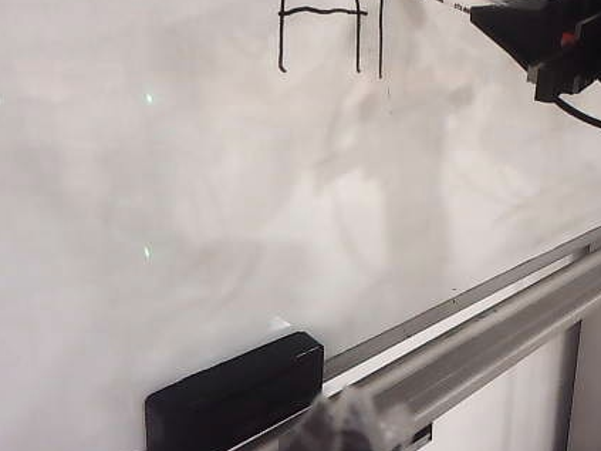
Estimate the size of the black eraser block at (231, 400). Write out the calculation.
True size ≈ 12.9 cm
Endpoints: (147, 443), (323, 355)
Apparent size = √((323 − 147)² + (443 − 355)²) = 197 px
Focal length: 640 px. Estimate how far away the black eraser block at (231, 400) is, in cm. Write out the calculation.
Distance from the camera = focal length × true size ÷ apparent size = 640 × 12.9 ÷ 197 = 41.9 cm
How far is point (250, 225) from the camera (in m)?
0.432
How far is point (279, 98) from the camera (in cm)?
42.1
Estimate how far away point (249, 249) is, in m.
0.436
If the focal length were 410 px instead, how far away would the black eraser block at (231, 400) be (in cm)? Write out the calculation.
Distance from the camera = focal length × true size ÷ apparent size = 410 × 12.9 ÷ 197 = 26.8 cm
